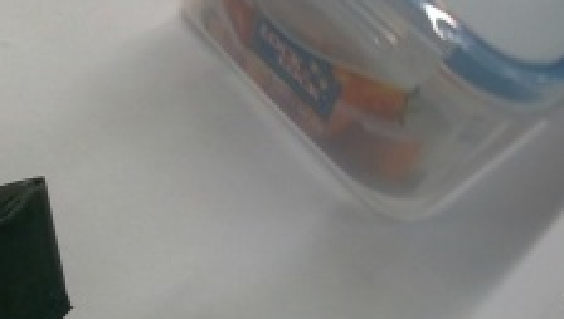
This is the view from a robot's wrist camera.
what depth is the container at (454, 48) at
Answer in centimeters. Digits only.
Answer:
11.7
What is the distance between the camera and the spot at pixel (28, 26) (centimeters)? Digits only.
Answer:
17.9
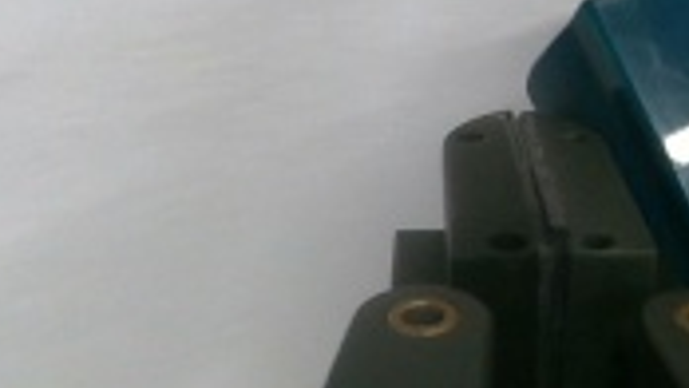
what depth is the spot at pixel (457, 25) at
Answer in centimeters. Digits only.
Answer:
17.4
What is the distance between the camera and the spot at pixel (552, 342) (centimeters)? Digits only.
Answer:
8.2
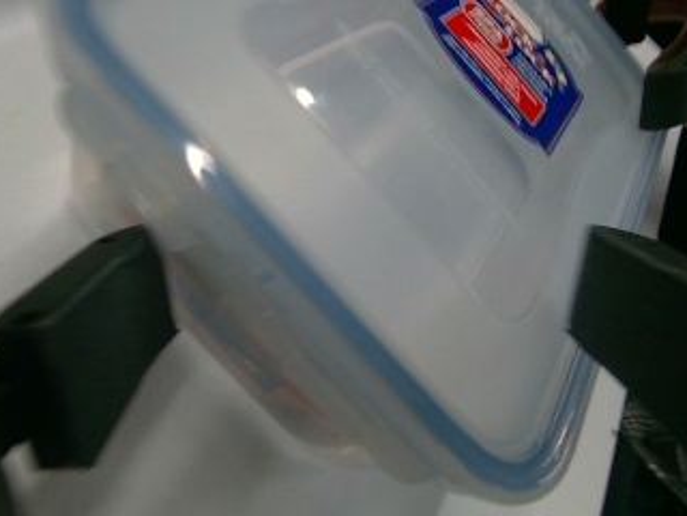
what depth is the spot at pixel (638, 261) at
Answer in centimeters. Digits only.
Answer:
8.1
What is the distance between the camera and the spot at pixel (76, 287) (centimeters)? Digits only.
Answer:
7.1
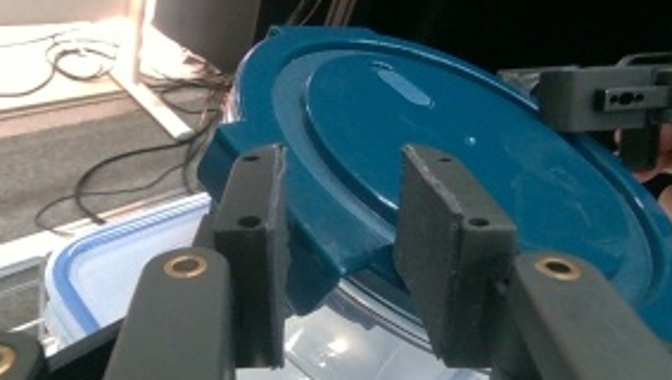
what depth is the spot at pixel (378, 1) at
Answer in centimeters. Digits only.
Answer:
152.2
What is the distance between the camera and the spot at pixel (267, 288) (centimeters)? Digits only.
Answer:
8.0
